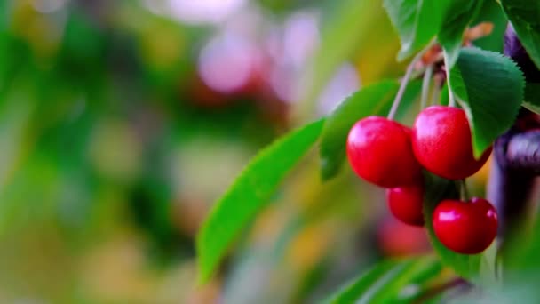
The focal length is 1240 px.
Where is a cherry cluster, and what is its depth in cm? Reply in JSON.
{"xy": [432, 154], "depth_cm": 32.5}
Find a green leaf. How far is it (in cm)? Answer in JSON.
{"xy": [250, 195], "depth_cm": 40.4}
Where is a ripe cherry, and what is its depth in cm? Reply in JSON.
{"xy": [445, 143], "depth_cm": 32.0}
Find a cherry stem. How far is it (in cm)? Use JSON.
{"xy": [406, 82], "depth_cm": 36.2}
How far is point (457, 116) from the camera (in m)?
0.322
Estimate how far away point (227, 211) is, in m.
0.413
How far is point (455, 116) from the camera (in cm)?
32.2
